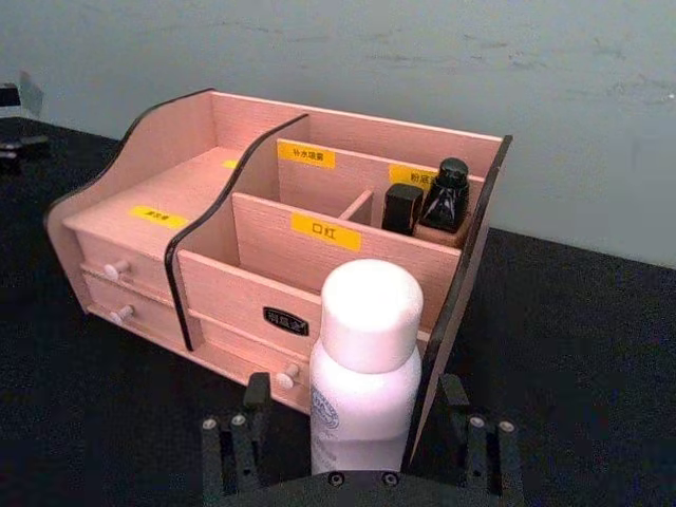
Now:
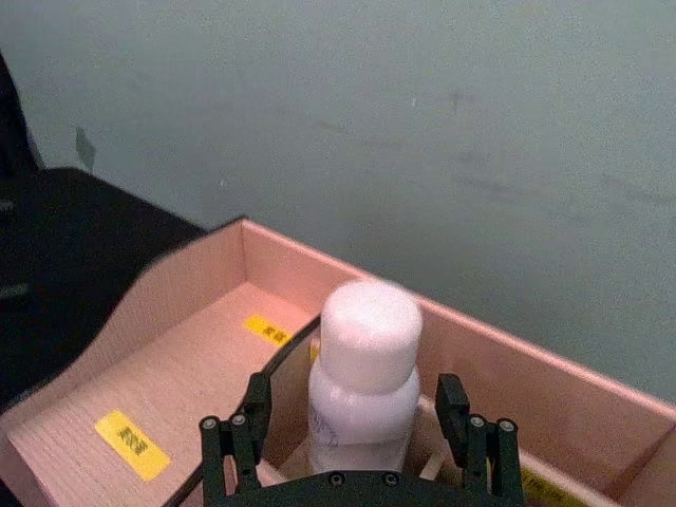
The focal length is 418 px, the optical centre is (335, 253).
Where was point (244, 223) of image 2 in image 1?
[212, 92]
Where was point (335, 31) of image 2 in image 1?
out of view
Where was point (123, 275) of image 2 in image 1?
hidden
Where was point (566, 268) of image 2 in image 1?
[449, 113]
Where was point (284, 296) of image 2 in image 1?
hidden
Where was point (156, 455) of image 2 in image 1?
[177, 219]
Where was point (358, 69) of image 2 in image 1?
out of view
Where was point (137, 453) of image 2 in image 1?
[163, 219]
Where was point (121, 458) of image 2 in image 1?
[154, 222]
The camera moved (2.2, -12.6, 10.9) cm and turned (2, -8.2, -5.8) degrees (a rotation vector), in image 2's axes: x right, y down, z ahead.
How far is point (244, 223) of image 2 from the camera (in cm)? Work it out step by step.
In image 1: (212, 92)
Lens distortion: small
Corrected for the turn = (212, 92) rotated by (-2, 8.2, 5.8) degrees = (291, 105)
Parallax in y = 105 - 223 = -118 px
Pixels from centre = 105 - 253 = -148 px
Depth = (focal length * move down - pixels from centre * move ahead) / parallax = (418 * (-12.6) - (-148) * 10.9) / (-118) = (-5266.8 - (-1613.2)) / (-118) = -3653.6 / (-118) = 31.0 cm
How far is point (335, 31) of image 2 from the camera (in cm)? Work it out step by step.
In image 1: out of view, so can't triangulate
Depth: about 32.7 cm
